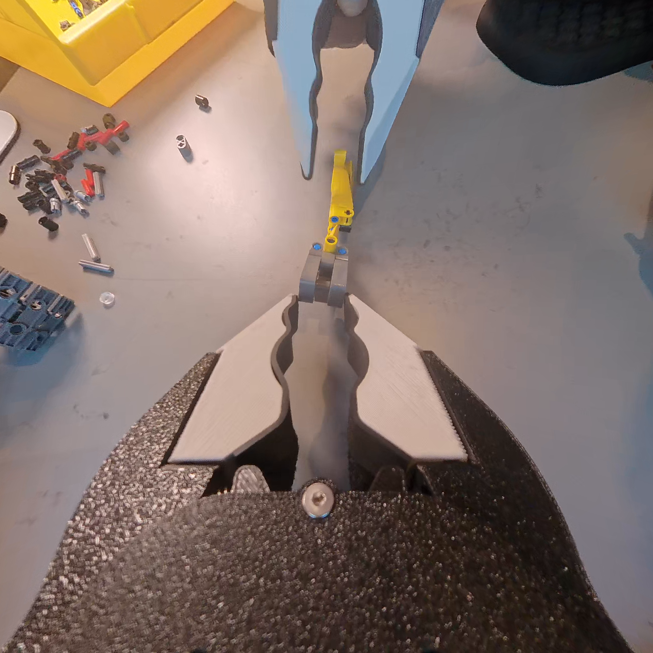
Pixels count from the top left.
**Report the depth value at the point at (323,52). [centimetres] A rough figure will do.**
26

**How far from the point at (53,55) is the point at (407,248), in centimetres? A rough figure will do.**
31

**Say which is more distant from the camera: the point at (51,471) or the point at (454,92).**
point at (454,92)

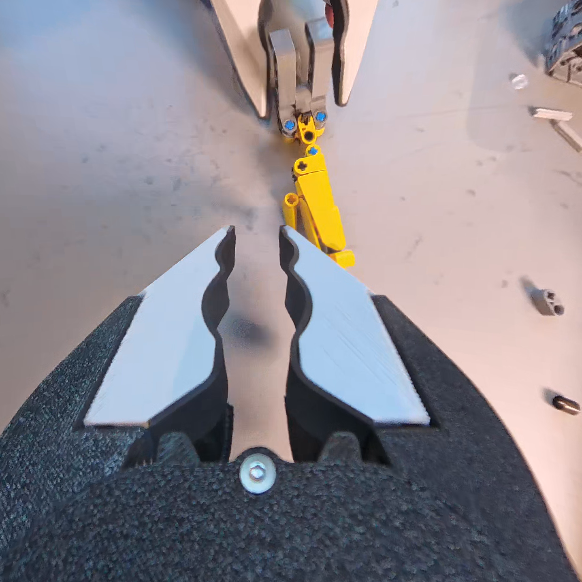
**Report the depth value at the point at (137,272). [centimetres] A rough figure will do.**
15

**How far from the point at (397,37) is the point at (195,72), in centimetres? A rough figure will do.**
13

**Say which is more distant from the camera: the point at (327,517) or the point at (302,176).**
point at (302,176)

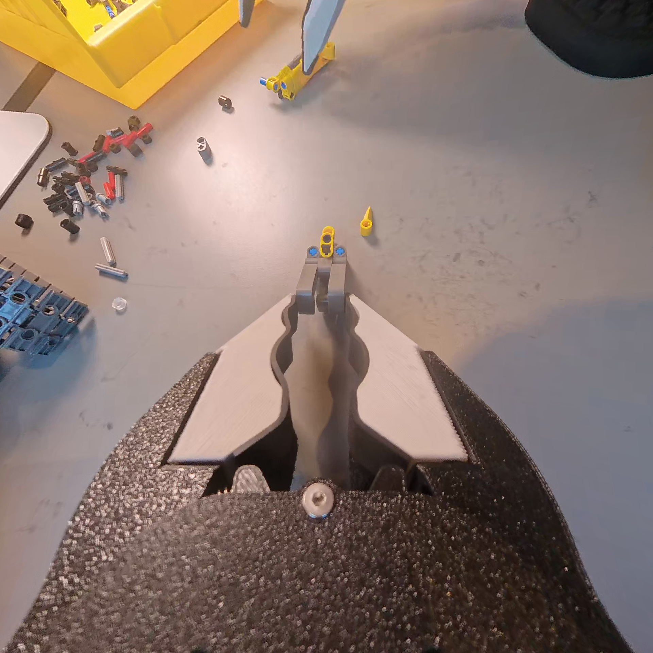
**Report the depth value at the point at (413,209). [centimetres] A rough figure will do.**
19

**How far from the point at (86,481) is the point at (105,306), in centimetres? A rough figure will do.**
11

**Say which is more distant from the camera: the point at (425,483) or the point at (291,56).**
point at (291,56)

